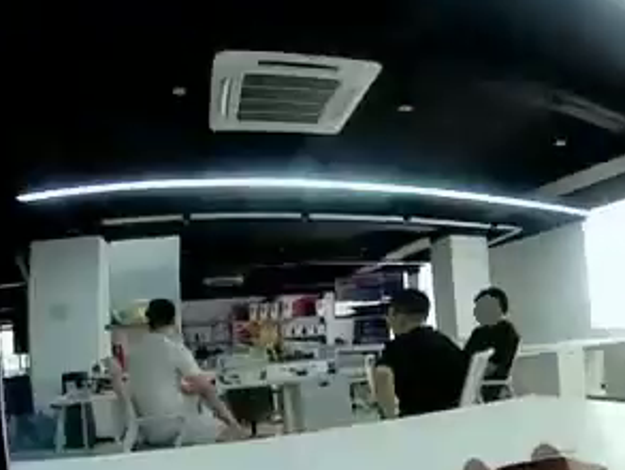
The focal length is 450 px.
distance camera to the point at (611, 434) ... 69 centimeters
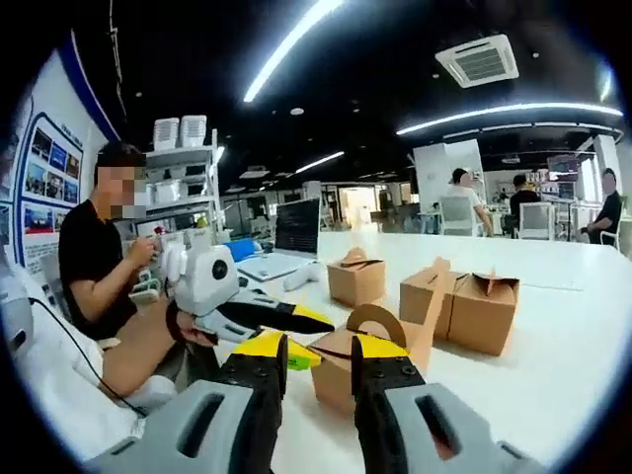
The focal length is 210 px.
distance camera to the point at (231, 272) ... 22 centimeters
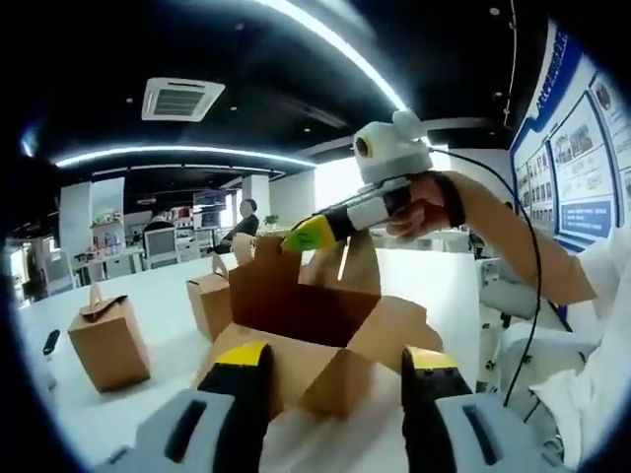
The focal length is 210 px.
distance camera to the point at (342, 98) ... 242 centimeters
